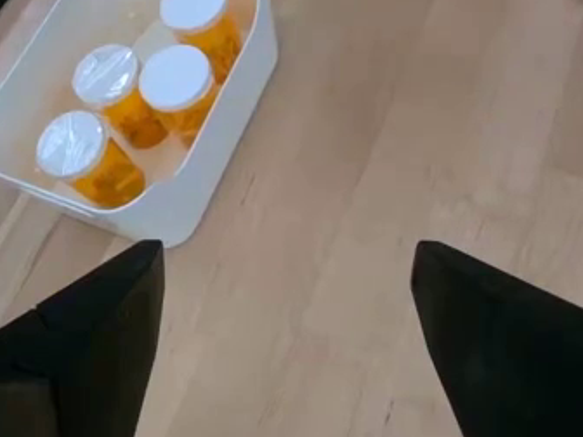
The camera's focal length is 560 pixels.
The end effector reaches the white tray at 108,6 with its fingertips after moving 107 millimetres to the left, 33 millimetres up and 352 millimetres forward.
